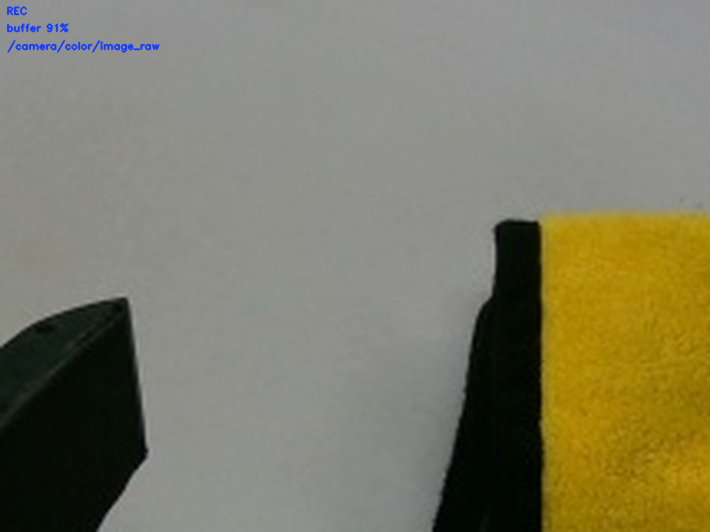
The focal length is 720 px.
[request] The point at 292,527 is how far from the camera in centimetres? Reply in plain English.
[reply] 15.7cm from the camera.
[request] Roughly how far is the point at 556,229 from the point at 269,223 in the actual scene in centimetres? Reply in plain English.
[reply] It's about 8.6cm.
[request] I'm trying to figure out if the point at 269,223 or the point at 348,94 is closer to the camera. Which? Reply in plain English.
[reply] It's the point at 269,223.
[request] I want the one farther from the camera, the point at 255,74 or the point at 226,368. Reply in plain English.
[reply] The point at 255,74, by depth.
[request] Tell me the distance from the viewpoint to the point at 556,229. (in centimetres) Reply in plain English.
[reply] Roughly 19.0cm from the viewpoint.
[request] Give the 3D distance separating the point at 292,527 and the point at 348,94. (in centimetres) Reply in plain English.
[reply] About 15.4cm apart.
